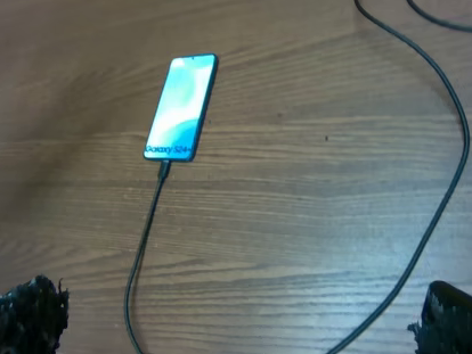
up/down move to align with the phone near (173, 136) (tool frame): down: 94 millimetres
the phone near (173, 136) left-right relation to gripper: left
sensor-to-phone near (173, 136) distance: 477 millimetres
